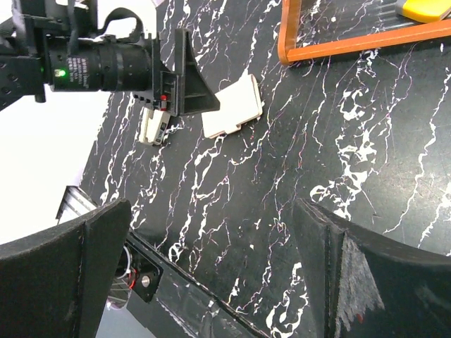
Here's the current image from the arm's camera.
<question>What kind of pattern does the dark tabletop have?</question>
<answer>The dark tabletop has a marble-like pattern of pale, irregular veins.</answer>
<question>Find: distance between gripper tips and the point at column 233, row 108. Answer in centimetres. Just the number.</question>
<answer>31.5</answer>
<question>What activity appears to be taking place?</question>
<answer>Handling objects on a table</answer>
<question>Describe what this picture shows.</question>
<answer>A wrist or gripper camera looks down at a dark, veined tabletop with a small white object, an orange-brown frame and a yellow item on it, while a black mechanical arm reaches in from the upper left.</answer>
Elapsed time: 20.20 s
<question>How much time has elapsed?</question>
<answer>The elapsed time is 20.20 s.</answer>
